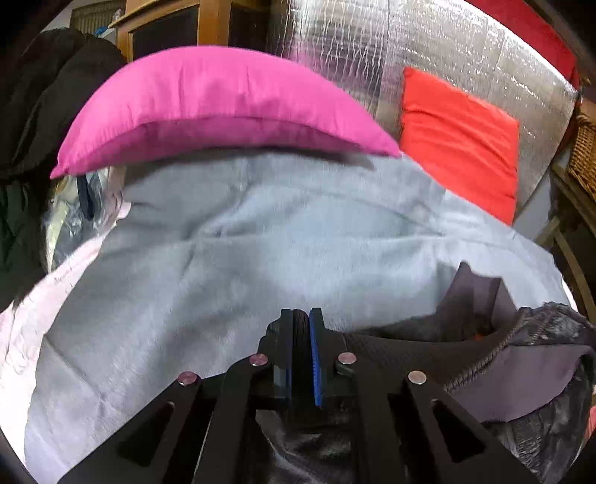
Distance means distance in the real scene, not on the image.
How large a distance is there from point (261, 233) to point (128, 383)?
20.3cm

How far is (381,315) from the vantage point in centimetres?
19.6

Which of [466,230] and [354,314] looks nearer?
[354,314]

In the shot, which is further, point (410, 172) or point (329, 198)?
point (410, 172)

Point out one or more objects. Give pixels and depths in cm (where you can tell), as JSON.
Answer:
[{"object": "grey blanket", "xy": [261, 242], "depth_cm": 23.8}, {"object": "pink pillow", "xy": [224, 104], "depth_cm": 15.3}, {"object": "jacket", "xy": [484, 357]}]

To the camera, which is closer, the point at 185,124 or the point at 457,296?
the point at 185,124

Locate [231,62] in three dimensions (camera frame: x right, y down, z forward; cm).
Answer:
(-6.3, -18.1, 15.2)

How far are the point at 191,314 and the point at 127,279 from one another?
3.71 inches

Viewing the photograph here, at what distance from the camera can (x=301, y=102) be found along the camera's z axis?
0.175 metres

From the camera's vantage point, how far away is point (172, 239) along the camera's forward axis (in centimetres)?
23.6

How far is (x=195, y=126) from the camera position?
159 mm

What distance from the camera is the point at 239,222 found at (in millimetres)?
246

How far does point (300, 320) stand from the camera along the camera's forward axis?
11.8cm

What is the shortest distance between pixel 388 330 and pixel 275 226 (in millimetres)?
156

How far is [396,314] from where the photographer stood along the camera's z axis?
0.648ft

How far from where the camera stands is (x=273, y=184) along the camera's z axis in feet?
0.808

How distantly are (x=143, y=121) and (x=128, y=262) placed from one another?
0.157 metres

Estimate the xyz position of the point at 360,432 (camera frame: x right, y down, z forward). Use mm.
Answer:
(17, 48, 46)
